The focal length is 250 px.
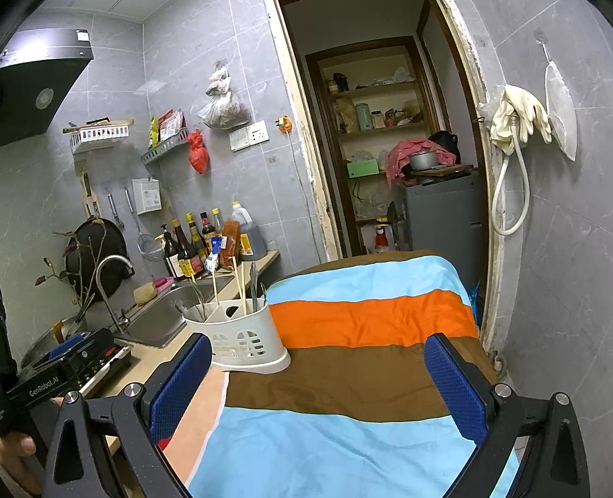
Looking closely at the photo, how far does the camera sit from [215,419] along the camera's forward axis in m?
0.325

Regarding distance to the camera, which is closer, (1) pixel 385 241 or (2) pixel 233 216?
(2) pixel 233 216

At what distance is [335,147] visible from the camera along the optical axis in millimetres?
2045

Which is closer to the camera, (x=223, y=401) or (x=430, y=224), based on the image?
(x=223, y=401)

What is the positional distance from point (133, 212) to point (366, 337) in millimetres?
1077

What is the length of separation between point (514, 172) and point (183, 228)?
1.510m

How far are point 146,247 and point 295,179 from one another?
730mm

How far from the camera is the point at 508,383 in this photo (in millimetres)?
809

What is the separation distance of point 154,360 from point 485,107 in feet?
4.127

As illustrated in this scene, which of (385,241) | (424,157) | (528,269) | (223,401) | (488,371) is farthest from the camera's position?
(385,241)

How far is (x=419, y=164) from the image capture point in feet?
4.692

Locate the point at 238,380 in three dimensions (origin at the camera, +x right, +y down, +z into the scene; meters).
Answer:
(-0.127, 0.240, 0.410)

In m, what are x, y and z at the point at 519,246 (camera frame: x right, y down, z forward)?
(0.895, -0.025, 0.790)

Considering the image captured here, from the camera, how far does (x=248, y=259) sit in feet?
3.441

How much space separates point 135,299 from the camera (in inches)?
33.62

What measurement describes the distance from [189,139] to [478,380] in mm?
1194

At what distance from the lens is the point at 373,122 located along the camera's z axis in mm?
1963

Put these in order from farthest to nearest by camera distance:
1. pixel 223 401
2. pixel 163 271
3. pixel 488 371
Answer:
pixel 163 271, pixel 223 401, pixel 488 371

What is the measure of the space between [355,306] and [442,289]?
0.680ft

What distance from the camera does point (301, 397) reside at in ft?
1.135

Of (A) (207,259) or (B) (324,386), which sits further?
(A) (207,259)

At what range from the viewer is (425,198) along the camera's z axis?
1.201 m

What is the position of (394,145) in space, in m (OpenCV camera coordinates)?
(0.766, -0.918, 2.016)
